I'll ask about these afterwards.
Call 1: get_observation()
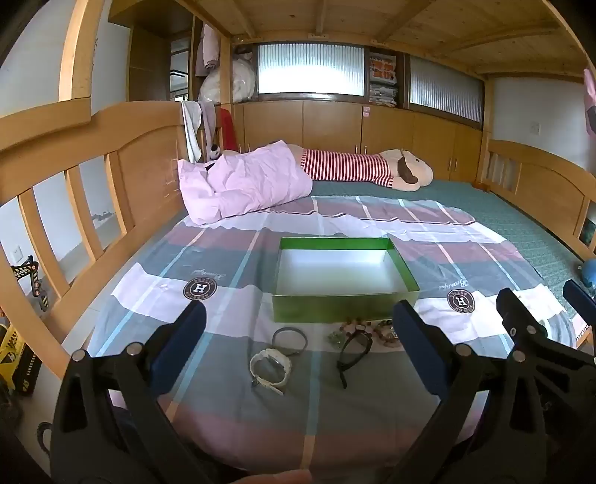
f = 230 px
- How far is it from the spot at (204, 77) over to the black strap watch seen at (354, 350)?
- approx 173.7 cm
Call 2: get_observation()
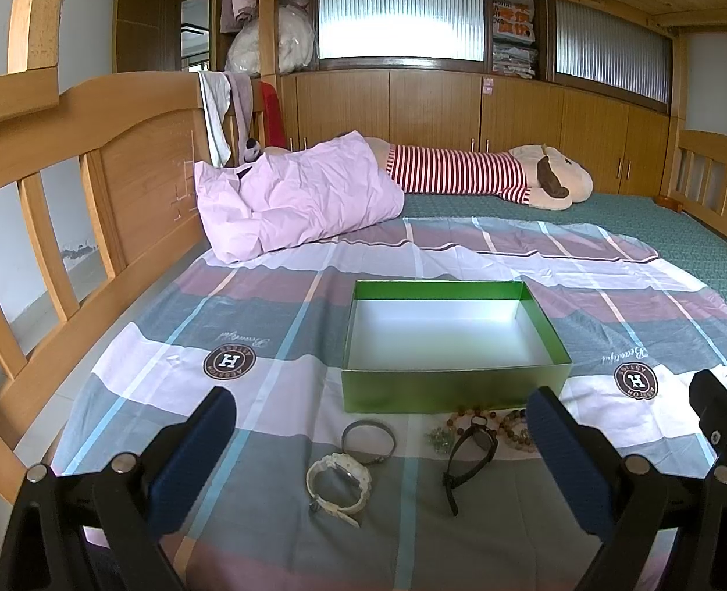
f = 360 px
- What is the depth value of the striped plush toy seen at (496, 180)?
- Roughly 116.4 cm from the viewpoint.
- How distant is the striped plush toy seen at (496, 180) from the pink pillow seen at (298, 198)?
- approx 73.1 cm
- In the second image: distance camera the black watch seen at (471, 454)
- Estimated at 35.3 cm.
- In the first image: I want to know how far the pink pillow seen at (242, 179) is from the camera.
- Somewhere near 83.1 cm.
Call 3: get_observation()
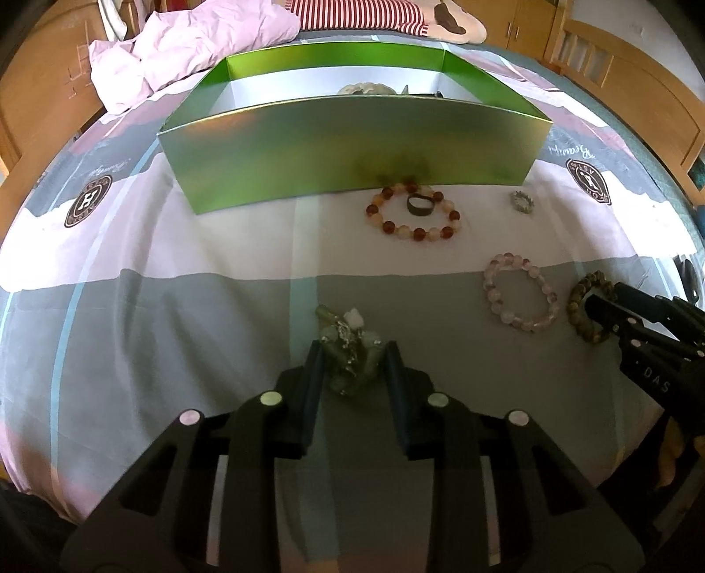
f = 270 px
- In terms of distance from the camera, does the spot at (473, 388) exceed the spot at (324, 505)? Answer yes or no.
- yes
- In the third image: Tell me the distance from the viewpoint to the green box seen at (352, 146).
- It's about 14.8 cm away.
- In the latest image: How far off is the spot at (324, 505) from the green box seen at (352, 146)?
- I'd say 18.9 cm.
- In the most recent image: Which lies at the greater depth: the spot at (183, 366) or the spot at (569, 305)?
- The spot at (569, 305), I'd say.
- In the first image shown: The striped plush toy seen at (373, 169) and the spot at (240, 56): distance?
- Close to 119.4 cm.
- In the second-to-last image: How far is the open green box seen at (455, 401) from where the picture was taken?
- Estimated at 39.5 cm.
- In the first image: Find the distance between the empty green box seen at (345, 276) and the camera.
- The camera is 52.7 cm from the empty green box seen at (345, 276).
